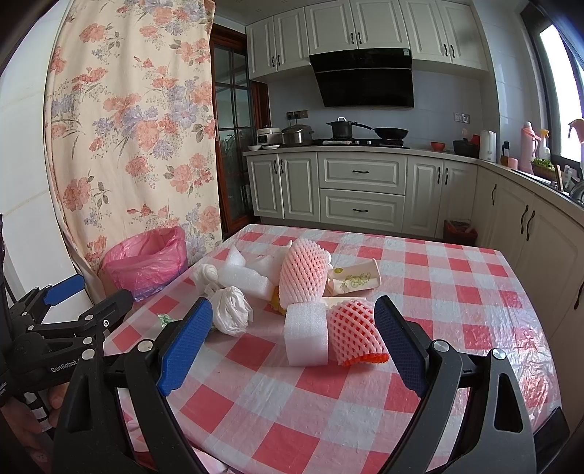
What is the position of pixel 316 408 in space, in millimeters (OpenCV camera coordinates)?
(27, 197, 211)

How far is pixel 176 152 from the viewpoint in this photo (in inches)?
28.25

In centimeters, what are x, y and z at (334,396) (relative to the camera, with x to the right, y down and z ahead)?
(5.0, 18.9, 22.2)

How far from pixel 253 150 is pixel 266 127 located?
550 mm

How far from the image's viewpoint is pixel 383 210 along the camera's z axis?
1.719m

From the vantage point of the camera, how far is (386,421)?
0.585 feet

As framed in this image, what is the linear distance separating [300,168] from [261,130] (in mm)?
677

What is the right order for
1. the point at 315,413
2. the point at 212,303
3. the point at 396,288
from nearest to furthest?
the point at 315,413
the point at 212,303
the point at 396,288

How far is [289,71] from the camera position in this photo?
5.829 feet

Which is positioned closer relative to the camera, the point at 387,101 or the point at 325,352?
the point at 325,352

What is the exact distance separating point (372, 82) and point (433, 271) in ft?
6.280

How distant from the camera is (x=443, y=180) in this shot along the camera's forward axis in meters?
1.381

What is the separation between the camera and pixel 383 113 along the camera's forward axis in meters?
1.788

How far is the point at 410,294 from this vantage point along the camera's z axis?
14.57 inches

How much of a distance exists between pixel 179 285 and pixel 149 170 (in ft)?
1.437

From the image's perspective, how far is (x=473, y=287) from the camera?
1.137ft

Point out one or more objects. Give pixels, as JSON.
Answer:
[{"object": "pink foam net", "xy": [356, 330]}]
